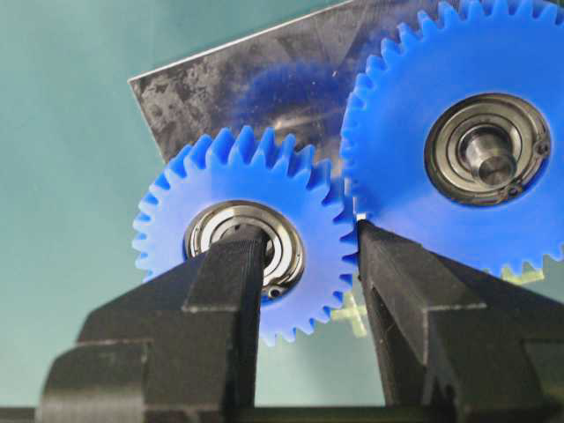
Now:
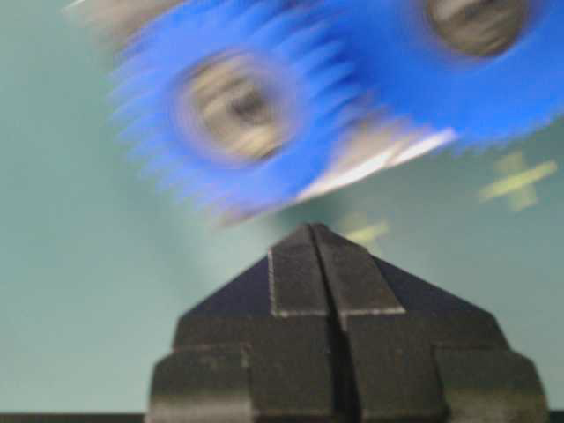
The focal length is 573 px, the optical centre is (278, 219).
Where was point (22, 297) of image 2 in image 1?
[19, 334]
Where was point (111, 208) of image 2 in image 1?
[111, 267]
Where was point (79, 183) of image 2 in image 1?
[82, 241]
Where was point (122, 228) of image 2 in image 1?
[119, 286]
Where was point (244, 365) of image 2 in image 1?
on the gripper
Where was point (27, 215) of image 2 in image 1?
[30, 263]
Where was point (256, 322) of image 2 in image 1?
on the gripper
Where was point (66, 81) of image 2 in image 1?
[77, 149]
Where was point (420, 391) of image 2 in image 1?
on the gripper
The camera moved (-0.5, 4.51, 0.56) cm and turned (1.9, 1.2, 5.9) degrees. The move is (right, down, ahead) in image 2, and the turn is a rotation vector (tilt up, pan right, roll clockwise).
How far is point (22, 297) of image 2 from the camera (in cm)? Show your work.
Same point in image 1: (19, 334)
Lens distortion: small
With the camera's turn undone = (19, 334) rotated by (-1.9, -1.2, -5.9) degrees = (17, 382)
Disparity in y = 382 - 297 = 85 px
Pixels from centre = 382 - 219 = 163 px
Depth = (focal length × move down - pixels from centre × move ahead) / disparity = (573 × 4.51 - 163 × 0.56) / 85 = (2584.23 - 91.28) / 85 = 2492.95 / 85 = 29.3 cm
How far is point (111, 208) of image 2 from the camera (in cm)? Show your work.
Same point in image 1: (111, 267)
Lens distortion: small
With the camera's turn undone = (111, 267) rotated by (-1.9, -1.2, -5.9) degrees = (104, 304)
Disparity in y = 304 - 208 = 96 px
Pixels from centre = 304 - 219 = 85 px
Depth = (focal length × move down - pixels from centre × move ahead) / disparity = (573 × 4.51 - 85 × 0.56) / 96 = (2584.23 - 47.6) / 96 = 2536.63 / 96 = 26.4 cm
